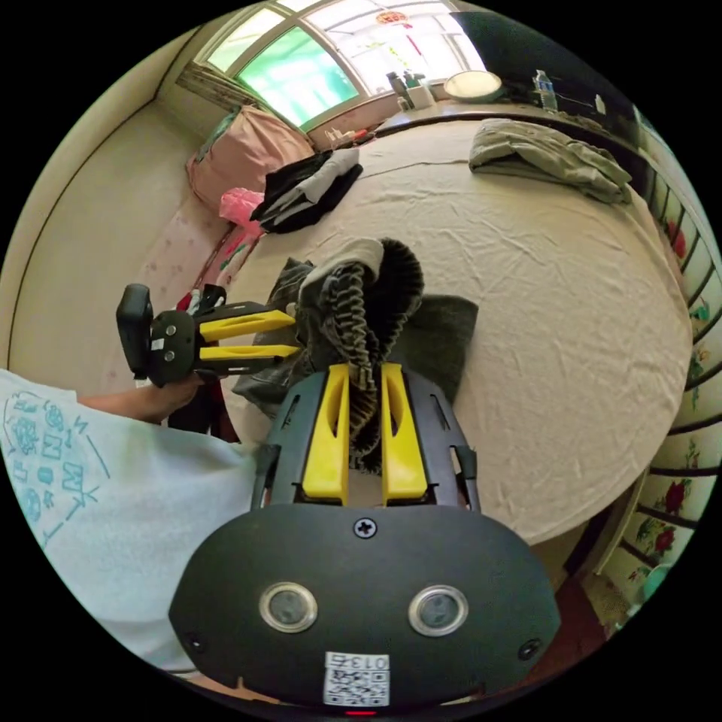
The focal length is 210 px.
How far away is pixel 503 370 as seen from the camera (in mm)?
227

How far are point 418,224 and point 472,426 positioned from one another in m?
0.39

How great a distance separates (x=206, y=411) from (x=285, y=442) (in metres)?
0.76

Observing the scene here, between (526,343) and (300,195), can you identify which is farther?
(300,195)

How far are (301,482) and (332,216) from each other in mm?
672

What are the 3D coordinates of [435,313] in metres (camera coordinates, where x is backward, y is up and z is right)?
(-0.242, 0.063, 0.089)

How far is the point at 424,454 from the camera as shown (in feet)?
0.23

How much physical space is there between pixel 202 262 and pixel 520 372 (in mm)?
2799

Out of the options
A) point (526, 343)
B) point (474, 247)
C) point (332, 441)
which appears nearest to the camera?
point (332, 441)

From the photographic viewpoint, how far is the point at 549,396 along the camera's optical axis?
0.623 ft

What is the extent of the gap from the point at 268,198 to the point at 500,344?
79.7cm

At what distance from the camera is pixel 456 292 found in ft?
0.94

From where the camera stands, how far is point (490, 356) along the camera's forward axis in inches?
9.44

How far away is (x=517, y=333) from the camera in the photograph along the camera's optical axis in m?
0.23

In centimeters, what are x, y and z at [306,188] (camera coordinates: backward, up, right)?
(-45.6, 49.9, -15.6)

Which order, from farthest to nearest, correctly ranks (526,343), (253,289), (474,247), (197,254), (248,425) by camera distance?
(197,254)
(253,289)
(248,425)
(474,247)
(526,343)

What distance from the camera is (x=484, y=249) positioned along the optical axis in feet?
0.92

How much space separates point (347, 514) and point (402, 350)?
22.5cm

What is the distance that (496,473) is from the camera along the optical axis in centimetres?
19.6

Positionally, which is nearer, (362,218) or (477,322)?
(477,322)

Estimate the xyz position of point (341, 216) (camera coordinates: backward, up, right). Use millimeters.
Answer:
(-502, 419, -56)

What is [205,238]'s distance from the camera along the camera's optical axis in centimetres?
169.9

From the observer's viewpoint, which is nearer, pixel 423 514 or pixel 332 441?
pixel 423 514
